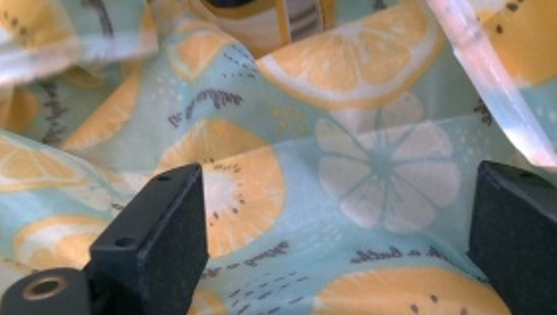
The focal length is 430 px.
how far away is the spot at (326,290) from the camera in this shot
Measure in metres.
The depth is 0.104 metres.
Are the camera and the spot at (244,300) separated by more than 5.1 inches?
No
